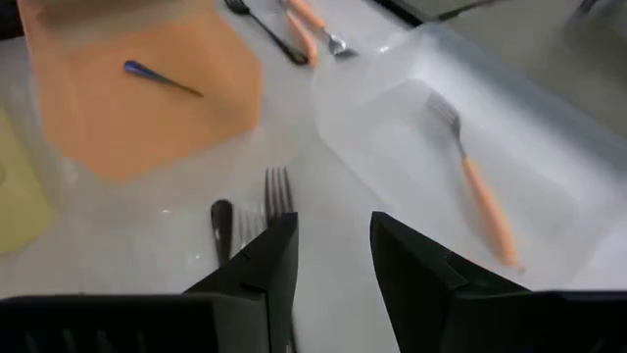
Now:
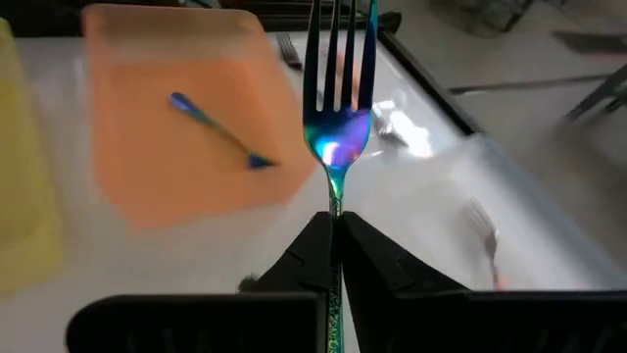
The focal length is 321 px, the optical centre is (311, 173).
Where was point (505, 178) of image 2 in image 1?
[463, 62]
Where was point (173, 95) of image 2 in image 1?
[127, 64]
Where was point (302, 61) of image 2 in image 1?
[248, 4]
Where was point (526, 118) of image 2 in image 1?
[530, 24]
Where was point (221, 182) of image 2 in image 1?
[183, 128]
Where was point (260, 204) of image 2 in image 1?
[222, 139]
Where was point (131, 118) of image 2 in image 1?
[91, 92]
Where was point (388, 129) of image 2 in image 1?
[343, 47]
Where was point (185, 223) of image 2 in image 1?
[154, 168]
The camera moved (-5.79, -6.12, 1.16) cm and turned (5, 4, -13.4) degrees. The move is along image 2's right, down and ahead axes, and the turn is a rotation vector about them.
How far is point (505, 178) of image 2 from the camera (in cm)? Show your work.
Match in image 1: (463, 62)
Lens distortion: small
Without the rotation = (463, 62) rotated by (-5, -4, 13.4) degrees = (451, 129)
Shift in x = 451 - 505 = -54 px
Pixels from centre = 451 - 311 = 140 px
Depth = (focal length * move right - pixels from centre * move ahead) / shift = (321 * (-5.79) - 140 * 1.16) / (-54) = (-1858.59 - 162.4) / (-54) = -2020.99 / (-54) = 37.4 cm
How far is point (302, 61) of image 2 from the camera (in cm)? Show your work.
Match in image 1: (248, 4)
Lens distortion: small
Without the rotation = (248, 4) rotated by (-5, -4, 13.4) degrees = (265, 24)
Shift in x = 265 - 302 = -37 px
Pixels from centre = 265 - 311 = -46 px
Depth = (focal length * move right - pixels from centre * move ahead) / shift = (321 * (-5.79) - (-46) * 1.16) / (-37) = (-1858.59 - (-53.36)) / (-37) = -1805.23 / (-37) = 48.8 cm
